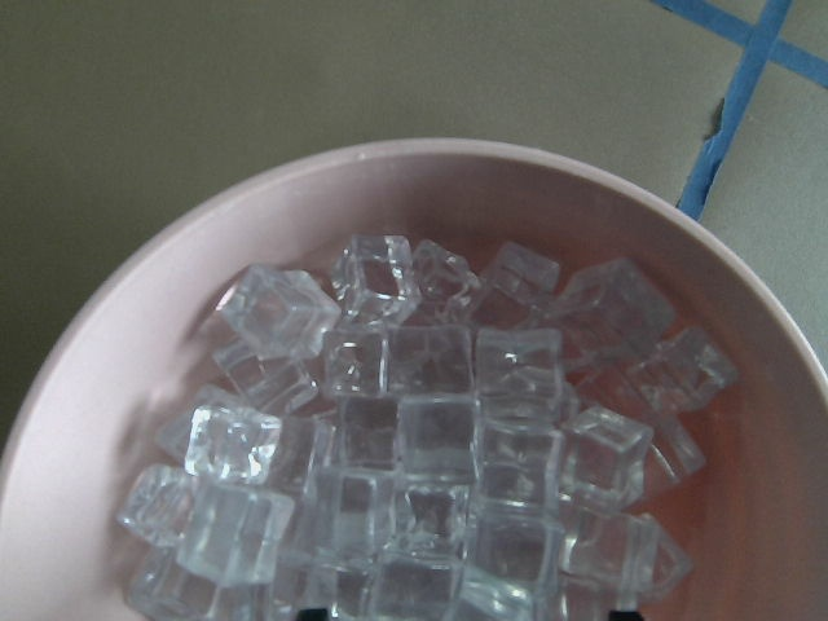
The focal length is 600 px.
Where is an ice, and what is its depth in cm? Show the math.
Position in the image: (277, 309)
Edges: (244, 274), (319, 349)
Span in pixels = sqrt((319 - 244)**2 + (349 - 274)**2) = 106 px
Physical span ~ 3.0 cm
Distance = focal length * physical span / span in pixels = 600 * 3.0 / 106 = 17.0 cm
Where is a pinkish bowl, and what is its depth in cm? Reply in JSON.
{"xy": [748, 518], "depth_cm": 17.1}
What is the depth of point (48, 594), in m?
0.142
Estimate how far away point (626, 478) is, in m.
0.179
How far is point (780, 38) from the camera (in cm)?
24.3
